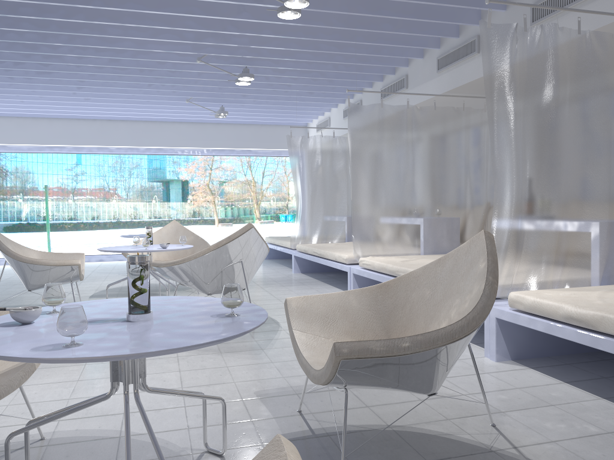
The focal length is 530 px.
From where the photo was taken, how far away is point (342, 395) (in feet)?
7.94

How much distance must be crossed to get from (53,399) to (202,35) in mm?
3726

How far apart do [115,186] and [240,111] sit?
12.3 ft

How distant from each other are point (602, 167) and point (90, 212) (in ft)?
32.1

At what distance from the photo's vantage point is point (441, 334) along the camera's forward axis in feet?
5.02

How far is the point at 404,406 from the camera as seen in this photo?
89.1 inches

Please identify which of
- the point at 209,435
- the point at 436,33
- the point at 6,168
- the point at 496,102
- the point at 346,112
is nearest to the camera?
the point at 209,435

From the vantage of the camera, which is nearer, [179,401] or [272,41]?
[179,401]

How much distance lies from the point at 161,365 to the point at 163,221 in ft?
28.1

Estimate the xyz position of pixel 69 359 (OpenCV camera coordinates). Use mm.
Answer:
(-506, 276, 1134)

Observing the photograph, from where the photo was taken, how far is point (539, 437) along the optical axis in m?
1.94

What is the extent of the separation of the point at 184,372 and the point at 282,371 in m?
0.51

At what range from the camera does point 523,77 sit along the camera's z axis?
298 centimetres

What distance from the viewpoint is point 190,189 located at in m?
11.3

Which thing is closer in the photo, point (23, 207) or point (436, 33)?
point (436, 33)

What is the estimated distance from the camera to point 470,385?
8.29 ft

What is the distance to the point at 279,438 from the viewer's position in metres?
0.87

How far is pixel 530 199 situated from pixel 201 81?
4891 millimetres

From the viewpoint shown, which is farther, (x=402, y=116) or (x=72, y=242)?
(x=72, y=242)

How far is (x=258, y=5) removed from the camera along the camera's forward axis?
4.15 m

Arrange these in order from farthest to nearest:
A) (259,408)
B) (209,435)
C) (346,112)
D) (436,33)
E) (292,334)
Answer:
1. (346,112)
2. (436,33)
3. (259,408)
4. (292,334)
5. (209,435)

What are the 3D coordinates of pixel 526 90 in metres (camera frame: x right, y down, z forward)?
(1.23, -0.78, 2.99)

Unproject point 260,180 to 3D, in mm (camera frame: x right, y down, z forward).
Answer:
(-1021, -1086, 11678)
